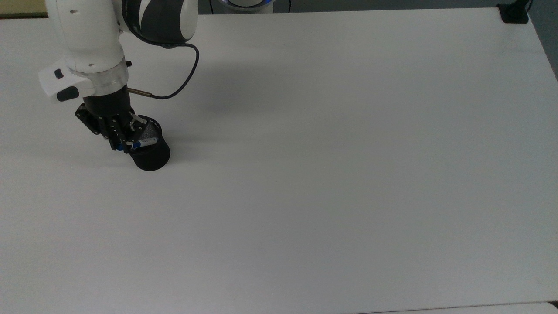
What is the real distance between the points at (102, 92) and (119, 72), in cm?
4.3
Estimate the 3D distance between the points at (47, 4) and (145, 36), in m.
0.136
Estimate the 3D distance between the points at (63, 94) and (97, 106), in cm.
6.3
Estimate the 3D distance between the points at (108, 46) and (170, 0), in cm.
11.4
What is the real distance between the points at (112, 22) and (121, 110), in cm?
16.6
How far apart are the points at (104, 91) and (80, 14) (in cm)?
13.5
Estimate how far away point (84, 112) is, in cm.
71.4
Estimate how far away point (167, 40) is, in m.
0.595
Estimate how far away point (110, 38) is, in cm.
56.1
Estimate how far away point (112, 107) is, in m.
0.653
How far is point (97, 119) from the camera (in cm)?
69.8
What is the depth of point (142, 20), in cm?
57.7
